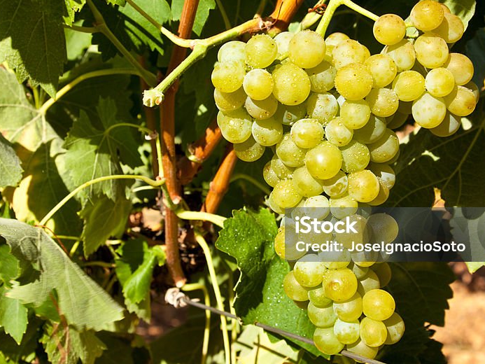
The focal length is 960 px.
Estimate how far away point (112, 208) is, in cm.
65.4
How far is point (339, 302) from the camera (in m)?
0.530
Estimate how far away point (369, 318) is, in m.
0.531
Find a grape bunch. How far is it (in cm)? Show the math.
Position in the image: (343, 146)
Edges: (326, 353), (352, 40)
Span in pixels = √((352 − 326)² + (353 − 40)²) = 314 px
Physical span ≈ 16.7 cm
Depth = focal length × physical span / span in pixels = 960 × 16.7 / 314 = 51.1 cm
